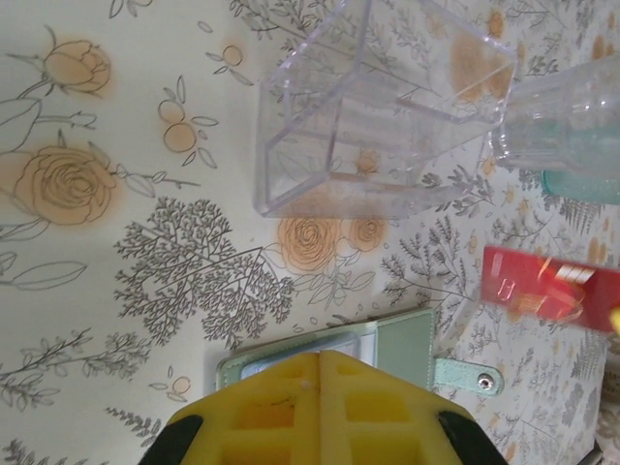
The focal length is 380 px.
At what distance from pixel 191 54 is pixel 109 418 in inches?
5.65

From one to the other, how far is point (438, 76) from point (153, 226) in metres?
0.20

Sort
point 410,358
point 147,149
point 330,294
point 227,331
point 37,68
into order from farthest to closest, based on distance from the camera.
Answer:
point 410,358, point 330,294, point 227,331, point 147,149, point 37,68

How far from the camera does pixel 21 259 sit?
121mm

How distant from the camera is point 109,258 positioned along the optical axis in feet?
0.45

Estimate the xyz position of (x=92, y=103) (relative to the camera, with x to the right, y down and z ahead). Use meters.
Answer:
(-0.076, -0.045, 0.128)

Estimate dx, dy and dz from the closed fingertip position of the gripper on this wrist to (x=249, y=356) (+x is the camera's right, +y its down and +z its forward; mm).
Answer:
(-31, 22, 77)

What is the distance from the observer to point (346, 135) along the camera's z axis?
0.20 metres

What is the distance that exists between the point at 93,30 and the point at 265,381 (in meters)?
0.13

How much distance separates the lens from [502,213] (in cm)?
32.0

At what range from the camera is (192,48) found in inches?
5.79

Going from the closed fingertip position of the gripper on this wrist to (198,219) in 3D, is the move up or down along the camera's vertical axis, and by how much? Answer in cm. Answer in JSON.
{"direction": "up", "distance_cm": 4.0}

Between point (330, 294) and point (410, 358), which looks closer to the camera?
point (330, 294)

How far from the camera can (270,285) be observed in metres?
0.18

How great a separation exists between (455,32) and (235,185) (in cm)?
19.5

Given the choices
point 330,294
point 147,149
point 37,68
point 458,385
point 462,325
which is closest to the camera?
point 37,68

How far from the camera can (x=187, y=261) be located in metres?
0.15

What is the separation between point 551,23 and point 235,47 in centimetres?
33.2

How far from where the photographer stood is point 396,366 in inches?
9.31

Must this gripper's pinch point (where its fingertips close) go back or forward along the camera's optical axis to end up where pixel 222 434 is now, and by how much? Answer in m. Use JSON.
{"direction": "back", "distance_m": 0.035}

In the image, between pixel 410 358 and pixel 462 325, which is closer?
pixel 410 358

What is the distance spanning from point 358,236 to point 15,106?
0.16m

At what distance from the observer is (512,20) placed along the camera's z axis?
0.30 meters

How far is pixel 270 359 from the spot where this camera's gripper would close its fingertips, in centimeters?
8.8

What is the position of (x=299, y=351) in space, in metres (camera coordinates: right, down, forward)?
(-0.007, 0.058, 0.185)

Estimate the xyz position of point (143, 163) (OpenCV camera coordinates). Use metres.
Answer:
(-0.063, -0.026, 0.141)

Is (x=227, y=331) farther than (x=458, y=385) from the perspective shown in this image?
No
